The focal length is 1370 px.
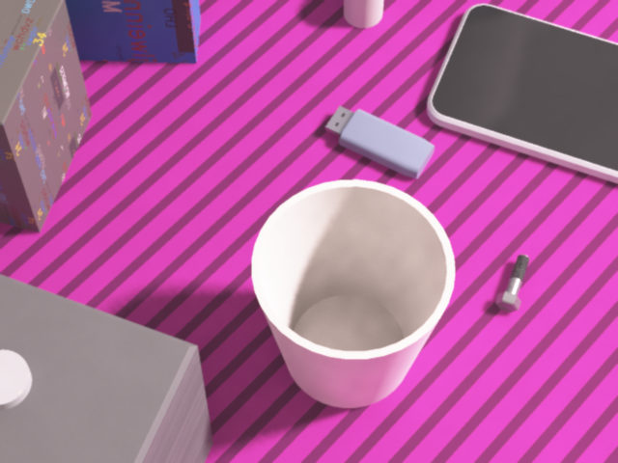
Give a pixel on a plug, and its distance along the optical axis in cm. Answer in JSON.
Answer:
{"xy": [380, 141], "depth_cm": 65.0}

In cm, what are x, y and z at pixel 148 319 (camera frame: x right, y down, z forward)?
(-7.2, 3.9, 61.3)

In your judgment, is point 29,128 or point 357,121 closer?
point 29,128

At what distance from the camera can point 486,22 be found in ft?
2.25

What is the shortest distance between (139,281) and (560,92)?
0.22m

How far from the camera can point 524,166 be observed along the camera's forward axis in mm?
654

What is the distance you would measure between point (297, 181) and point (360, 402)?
119mm

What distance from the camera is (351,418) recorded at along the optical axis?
1.936 feet

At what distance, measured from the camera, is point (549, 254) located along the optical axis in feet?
2.07

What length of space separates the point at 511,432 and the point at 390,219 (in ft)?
0.35

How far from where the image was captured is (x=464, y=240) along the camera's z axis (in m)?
0.63

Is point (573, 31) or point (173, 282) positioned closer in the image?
point (173, 282)

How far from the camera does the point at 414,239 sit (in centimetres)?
56.5

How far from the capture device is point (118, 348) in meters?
0.49

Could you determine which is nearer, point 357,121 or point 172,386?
point 172,386

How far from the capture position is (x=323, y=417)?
0.59m

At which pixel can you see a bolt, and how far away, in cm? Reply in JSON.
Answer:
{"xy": [514, 285], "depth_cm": 61.3}

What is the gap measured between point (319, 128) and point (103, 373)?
216 mm

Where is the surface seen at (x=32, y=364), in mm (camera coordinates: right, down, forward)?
(-99, 47, 491)
